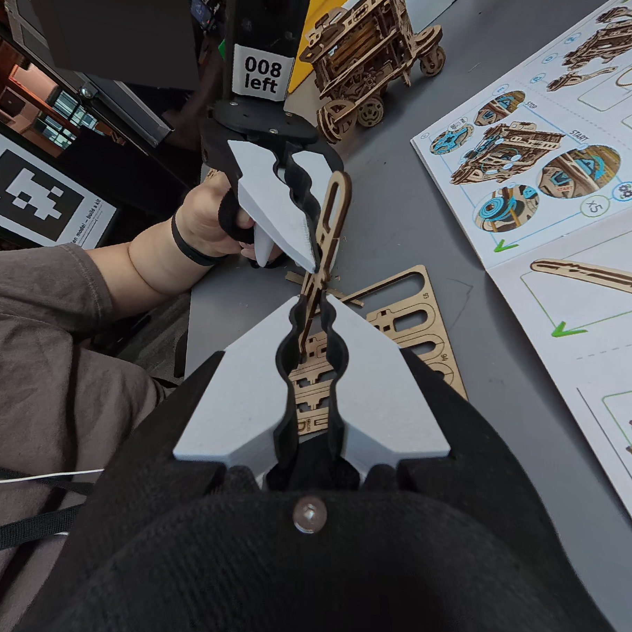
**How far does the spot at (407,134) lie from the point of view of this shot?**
249 millimetres

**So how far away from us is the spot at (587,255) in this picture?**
122 millimetres

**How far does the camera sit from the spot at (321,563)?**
44 millimetres

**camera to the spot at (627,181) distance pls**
127 millimetres

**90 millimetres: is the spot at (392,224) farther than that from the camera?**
Yes

